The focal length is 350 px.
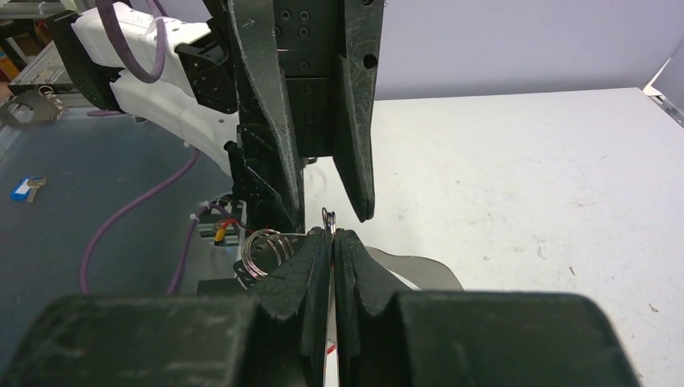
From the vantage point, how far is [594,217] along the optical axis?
511 millimetres

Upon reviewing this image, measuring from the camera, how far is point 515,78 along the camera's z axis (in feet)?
2.33

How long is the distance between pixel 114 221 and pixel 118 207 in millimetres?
27

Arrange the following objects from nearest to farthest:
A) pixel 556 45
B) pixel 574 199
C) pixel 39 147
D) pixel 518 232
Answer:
pixel 518 232 → pixel 574 199 → pixel 39 147 → pixel 556 45

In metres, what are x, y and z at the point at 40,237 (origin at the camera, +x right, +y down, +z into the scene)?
(-0.418, 0.062, 0.483)

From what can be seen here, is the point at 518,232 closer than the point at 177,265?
No

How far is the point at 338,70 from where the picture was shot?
0.598 ft

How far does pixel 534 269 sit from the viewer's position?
1.491 ft

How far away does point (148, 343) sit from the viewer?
3.1cm

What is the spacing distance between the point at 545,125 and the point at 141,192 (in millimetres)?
710

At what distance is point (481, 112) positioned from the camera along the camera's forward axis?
67.1 cm

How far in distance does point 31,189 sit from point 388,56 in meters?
0.63

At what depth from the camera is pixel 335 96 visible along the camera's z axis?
7.76 inches

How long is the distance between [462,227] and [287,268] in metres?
0.44

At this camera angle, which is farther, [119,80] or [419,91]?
[419,91]

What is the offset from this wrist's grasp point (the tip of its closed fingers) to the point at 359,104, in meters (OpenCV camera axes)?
(0.013, -0.061, 0.021)

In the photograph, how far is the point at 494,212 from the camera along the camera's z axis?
51.6cm

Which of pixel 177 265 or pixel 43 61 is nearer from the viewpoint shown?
pixel 177 265

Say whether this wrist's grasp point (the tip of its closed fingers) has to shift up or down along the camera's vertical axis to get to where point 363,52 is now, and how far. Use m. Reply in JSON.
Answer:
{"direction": "up", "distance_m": 0.090}

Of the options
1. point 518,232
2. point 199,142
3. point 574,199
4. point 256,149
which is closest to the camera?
point 256,149

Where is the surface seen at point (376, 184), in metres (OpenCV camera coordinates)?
(0.058, -0.014, 0.551)

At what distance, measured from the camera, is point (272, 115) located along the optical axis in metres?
0.16

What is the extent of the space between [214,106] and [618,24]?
0.74 m

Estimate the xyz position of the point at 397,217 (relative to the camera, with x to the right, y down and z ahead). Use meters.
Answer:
(0.084, 0.035, 0.510)

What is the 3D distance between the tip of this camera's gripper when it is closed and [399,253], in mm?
338

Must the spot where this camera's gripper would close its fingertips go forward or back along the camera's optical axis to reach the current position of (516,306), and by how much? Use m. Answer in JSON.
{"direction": "back", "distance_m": 0.116}

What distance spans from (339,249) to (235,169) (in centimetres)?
30.7
